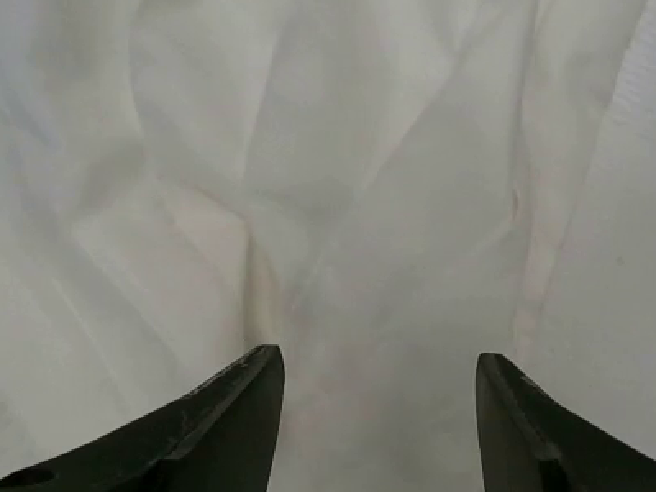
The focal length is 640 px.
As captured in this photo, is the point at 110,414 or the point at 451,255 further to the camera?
the point at 110,414

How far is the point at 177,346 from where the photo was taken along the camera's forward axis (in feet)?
1.026

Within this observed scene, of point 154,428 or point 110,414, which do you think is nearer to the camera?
point 154,428

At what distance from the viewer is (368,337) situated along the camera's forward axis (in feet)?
0.960

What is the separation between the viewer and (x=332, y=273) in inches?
10.97

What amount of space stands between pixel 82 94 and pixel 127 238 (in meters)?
0.063

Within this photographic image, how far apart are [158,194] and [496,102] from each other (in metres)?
0.148

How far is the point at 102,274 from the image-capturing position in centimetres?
31.6

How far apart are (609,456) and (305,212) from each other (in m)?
0.201

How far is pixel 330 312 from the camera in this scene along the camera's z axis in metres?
0.288

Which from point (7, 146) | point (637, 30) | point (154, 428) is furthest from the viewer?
point (7, 146)

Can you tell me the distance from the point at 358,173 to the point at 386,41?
0.055m

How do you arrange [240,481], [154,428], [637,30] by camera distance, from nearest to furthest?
[154,428], [240,481], [637,30]

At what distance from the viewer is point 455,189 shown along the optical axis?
0.866ft

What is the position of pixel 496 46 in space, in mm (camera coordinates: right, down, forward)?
(69, -82, 264)

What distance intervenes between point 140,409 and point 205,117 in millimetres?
145

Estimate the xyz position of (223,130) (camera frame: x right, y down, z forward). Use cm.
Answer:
(-4.2, -4.7, 27.7)

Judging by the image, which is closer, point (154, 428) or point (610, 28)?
point (154, 428)

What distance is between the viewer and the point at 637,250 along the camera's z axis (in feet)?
0.875

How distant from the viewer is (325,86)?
10.70 inches

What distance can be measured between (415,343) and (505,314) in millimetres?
43

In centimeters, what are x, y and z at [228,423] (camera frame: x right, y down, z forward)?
(-1.7, 3.1, 11.1)

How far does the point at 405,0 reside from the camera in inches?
10.66
